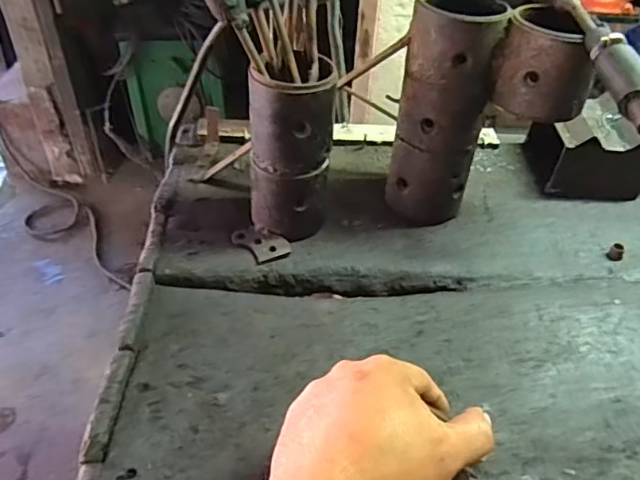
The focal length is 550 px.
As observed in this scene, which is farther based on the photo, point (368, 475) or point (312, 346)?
point (312, 346)

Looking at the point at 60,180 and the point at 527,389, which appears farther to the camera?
the point at 60,180

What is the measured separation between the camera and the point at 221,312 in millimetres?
517

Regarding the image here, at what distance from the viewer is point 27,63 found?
1.872m

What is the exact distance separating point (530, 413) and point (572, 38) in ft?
1.048

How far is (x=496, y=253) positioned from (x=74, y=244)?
5.490ft

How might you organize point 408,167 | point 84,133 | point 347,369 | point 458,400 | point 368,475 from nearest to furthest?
point 368,475, point 347,369, point 458,400, point 408,167, point 84,133

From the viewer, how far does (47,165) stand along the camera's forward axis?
2158 millimetres

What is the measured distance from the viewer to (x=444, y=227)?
61.9 cm

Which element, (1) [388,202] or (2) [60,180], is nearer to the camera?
(1) [388,202]

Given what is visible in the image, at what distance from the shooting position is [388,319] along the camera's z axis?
20.58 inches

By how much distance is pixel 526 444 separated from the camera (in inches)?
17.13

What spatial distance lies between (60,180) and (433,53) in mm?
2017

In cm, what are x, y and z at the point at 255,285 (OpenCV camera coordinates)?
(-6.5, 4.6, 56.6)

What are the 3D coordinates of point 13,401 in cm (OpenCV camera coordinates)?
(-76.3, 40.4, 143.4)

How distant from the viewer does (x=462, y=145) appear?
56.1 cm

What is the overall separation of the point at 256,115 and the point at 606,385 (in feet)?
1.312

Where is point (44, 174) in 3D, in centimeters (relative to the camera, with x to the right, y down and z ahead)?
(-104.2, -24.9, 217.7)

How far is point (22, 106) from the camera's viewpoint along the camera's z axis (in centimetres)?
209.4

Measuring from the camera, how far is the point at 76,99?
195.5 cm

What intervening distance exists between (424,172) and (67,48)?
171.3 centimetres

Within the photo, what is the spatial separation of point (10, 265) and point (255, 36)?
5.377 ft

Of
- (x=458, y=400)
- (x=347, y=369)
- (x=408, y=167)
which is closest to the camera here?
(x=347, y=369)
